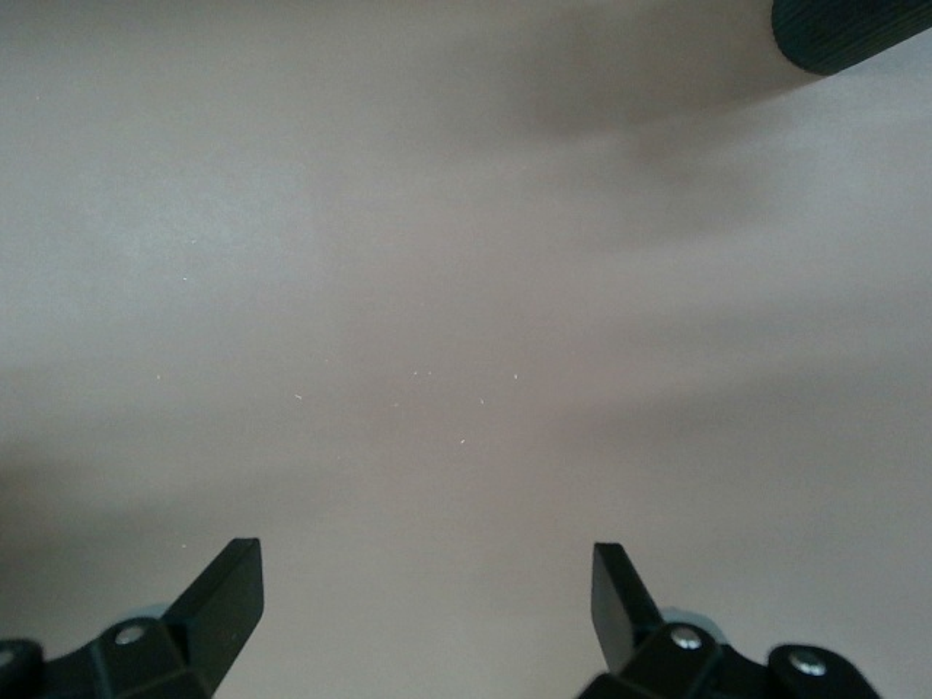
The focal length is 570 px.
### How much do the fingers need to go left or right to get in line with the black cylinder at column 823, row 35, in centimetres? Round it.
26 centimetres to the right

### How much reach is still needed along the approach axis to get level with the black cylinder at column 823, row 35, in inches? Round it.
10 inches

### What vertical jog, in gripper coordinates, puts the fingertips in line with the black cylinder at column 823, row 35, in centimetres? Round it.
25 centimetres up

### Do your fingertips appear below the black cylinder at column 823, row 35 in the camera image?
yes

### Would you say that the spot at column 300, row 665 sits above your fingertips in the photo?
no

